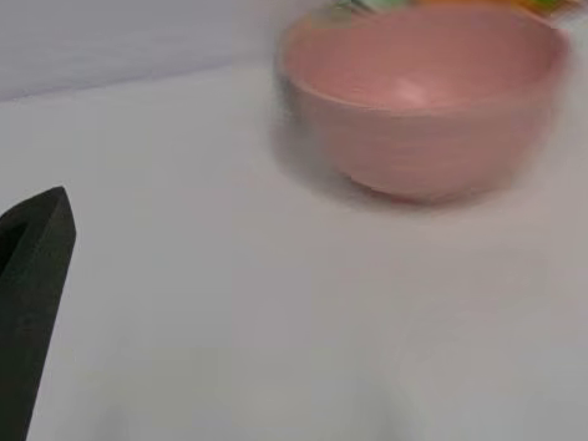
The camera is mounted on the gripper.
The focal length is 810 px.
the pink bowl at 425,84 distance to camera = 19 in
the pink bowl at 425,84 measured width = 5 in
